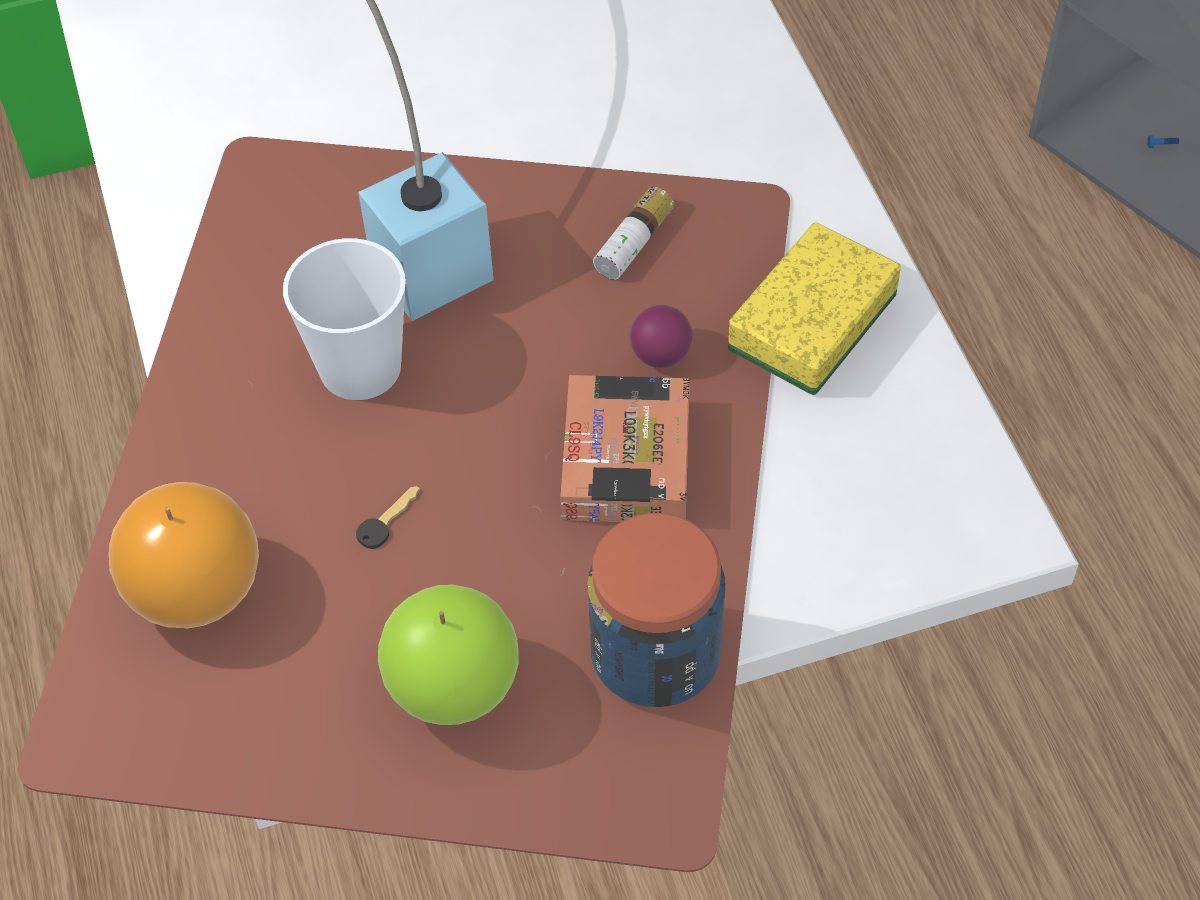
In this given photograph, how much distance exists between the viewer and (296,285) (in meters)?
1.206

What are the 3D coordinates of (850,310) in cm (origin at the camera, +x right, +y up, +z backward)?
(15.7, 8.8, -124.0)

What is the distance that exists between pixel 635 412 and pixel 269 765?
30.3 centimetres

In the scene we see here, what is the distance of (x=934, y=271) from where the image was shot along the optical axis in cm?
236.2

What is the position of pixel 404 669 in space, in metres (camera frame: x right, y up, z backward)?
(-0.106, -0.119, -1.067)

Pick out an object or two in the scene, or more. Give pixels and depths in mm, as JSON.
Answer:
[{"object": "cup", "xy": [345, 301], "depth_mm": 1246}, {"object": "jar", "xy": [656, 609], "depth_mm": 1041}]

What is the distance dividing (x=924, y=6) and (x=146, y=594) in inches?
70.74

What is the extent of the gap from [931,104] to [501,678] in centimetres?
162.1

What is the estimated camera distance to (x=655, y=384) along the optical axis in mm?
1213

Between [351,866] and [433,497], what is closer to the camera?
[433,497]

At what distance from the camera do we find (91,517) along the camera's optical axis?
7.168 feet

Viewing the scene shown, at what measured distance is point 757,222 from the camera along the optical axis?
4.338 ft

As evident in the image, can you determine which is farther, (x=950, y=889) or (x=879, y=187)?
(x=879, y=187)

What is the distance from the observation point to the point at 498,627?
3.540 ft

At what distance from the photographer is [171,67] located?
55.91 inches

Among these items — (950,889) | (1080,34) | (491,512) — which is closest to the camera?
(491,512)

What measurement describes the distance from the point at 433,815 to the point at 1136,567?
123.8 cm

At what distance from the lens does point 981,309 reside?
2.328 metres
